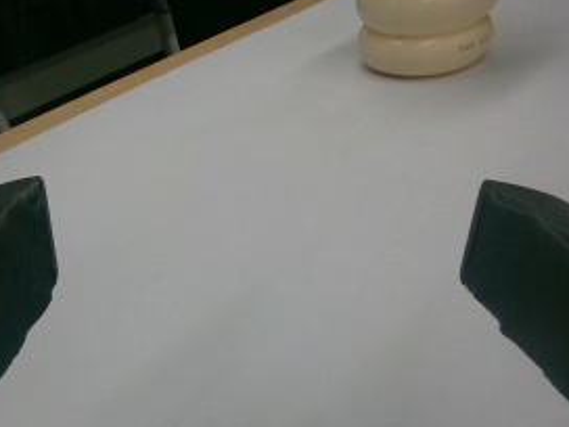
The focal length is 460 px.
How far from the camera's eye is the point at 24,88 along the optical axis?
1.563 m

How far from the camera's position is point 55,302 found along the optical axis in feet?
0.737

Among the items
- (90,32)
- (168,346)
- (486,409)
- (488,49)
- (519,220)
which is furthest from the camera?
(90,32)

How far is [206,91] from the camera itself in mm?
422

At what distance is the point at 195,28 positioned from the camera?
191.0 centimetres

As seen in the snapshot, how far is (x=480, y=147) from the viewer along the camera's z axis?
295 mm

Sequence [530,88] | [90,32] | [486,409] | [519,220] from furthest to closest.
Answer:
1. [90,32]
2. [530,88]
3. [486,409]
4. [519,220]

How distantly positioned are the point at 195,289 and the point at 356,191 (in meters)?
0.112

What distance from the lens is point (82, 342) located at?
0.203 m

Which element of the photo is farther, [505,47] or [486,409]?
[505,47]

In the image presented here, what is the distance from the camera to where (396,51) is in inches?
14.42

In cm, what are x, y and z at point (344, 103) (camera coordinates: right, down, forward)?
(4.5, -8.6, 36.4)

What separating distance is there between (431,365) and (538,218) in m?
0.116

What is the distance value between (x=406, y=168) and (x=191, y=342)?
6.59 inches

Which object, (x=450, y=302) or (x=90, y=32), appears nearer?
(x=450, y=302)

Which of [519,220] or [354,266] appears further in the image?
[354,266]

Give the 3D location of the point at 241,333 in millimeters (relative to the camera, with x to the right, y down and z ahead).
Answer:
(-19, 53, 200)

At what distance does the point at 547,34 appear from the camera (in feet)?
1.381

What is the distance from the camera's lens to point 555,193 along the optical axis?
0.834 ft

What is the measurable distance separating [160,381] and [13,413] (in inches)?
2.50

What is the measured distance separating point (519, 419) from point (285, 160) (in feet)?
0.648

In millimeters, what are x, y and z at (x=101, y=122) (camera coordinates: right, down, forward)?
(-168, -84, 400)

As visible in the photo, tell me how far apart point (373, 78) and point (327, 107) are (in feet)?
0.197
